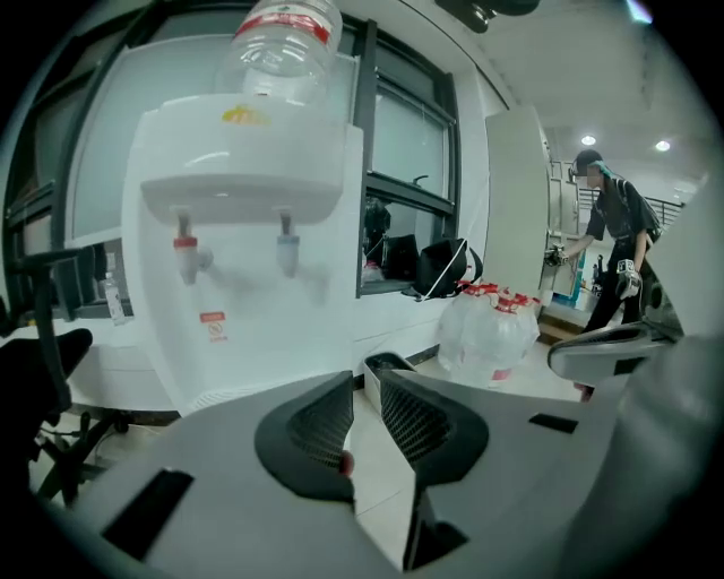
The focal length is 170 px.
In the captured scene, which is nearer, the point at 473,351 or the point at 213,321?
the point at 213,321

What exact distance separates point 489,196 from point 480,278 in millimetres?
623

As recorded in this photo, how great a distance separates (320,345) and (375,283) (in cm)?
86.7

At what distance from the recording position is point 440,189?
1.183 m

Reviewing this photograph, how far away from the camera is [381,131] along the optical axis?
32.62 inches

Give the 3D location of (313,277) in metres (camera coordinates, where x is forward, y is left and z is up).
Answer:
(0.235, 0.068, 0.016)

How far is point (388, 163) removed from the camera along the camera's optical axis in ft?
2.974

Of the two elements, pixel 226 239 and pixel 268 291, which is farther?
pixel 268 291

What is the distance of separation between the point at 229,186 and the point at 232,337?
18.7 cm

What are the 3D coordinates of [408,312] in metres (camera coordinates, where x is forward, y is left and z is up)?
(0.818, -0.229, -0.118)

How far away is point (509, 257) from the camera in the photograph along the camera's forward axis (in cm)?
93.4

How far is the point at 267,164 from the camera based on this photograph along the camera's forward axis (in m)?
0.140

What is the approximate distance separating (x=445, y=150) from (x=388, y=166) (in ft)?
2.300

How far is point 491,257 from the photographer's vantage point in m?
1.046

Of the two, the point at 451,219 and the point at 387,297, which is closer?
the point at 387,297

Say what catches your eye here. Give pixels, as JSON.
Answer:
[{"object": "water dispenser", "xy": [244, 225]}]

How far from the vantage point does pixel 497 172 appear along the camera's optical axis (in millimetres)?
899

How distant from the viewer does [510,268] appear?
93.3cm
